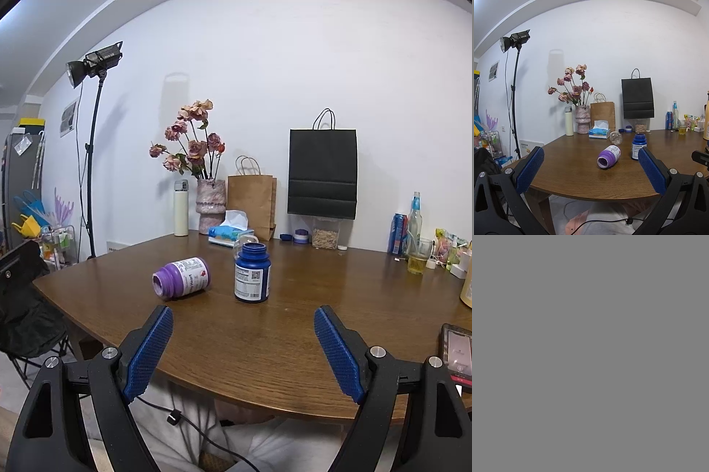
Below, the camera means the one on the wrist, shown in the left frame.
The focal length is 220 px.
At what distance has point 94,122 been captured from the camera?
85.7 centimetres

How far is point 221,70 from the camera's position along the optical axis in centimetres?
89.8

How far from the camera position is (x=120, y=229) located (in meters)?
1.35

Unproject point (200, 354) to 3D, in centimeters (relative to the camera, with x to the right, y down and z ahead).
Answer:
(-4.5, 14.6, 24.6)

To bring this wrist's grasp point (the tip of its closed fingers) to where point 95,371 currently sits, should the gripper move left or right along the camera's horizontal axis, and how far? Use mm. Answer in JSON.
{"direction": "left", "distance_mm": 58}

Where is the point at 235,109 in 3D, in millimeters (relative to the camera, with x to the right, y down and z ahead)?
(-7, -589, 917)

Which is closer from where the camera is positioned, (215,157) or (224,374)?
(224,374)

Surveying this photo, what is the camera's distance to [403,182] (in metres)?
0.70

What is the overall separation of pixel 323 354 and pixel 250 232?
0.57m

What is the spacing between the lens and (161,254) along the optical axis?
651 millimetres

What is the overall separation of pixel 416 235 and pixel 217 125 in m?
1.00

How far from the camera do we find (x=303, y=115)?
0.81 metres

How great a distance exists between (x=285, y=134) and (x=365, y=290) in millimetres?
704

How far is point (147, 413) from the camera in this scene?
0.833ft

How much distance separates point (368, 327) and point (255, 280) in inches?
8.20

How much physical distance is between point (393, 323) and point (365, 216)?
0.61 metres

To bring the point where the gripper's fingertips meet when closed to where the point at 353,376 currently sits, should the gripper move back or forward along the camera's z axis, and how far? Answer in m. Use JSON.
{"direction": "back", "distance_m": 0.067}

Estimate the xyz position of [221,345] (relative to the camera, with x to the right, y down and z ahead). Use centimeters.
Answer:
(-2.0, 14.2, 26.6)

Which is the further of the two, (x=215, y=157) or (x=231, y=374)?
(x=215, y=157)

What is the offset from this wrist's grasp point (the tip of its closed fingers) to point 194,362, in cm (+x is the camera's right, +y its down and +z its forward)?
(-5.7, 10.7, 10.3)

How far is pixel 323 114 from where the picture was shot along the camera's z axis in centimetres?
77.8

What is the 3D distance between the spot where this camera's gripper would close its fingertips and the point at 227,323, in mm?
213

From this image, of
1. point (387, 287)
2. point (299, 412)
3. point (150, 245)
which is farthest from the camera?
point (150, 245)

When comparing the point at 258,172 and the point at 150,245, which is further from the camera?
the point at 258,172

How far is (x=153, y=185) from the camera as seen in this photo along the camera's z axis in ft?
3.84

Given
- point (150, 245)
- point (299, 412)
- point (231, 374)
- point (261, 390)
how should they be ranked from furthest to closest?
point (150, 245)
point (231, 374)
point (261, 390)
point (299, 412)

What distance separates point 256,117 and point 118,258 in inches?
31.11
